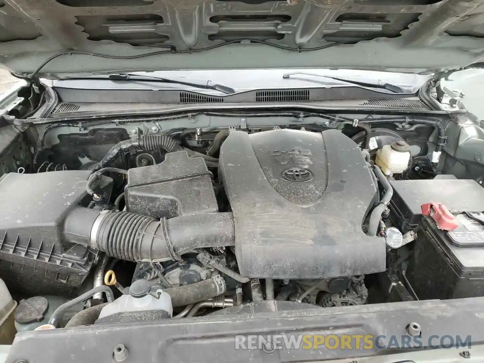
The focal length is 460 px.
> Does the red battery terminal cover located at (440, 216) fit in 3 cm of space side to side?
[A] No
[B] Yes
A
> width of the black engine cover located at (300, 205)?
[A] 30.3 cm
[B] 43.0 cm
B
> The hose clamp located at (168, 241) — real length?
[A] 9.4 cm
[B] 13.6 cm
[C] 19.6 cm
A
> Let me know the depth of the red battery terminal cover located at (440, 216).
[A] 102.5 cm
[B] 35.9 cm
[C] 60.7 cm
A
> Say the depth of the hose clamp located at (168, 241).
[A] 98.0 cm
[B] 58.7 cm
A
